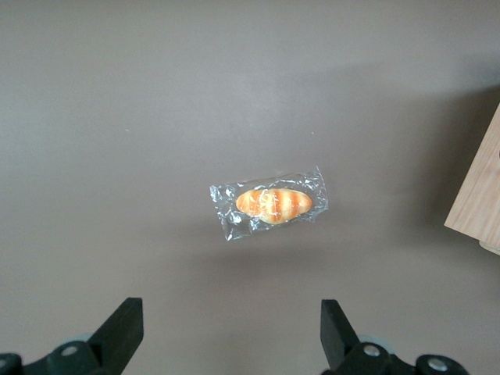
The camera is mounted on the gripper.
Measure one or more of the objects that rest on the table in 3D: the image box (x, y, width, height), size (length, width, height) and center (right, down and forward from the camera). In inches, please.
1. plastic wrapped bread: [210, 167, 118, 74], [7.7, 3.9, 1.3], [1.5, 1.0, 20.7] in

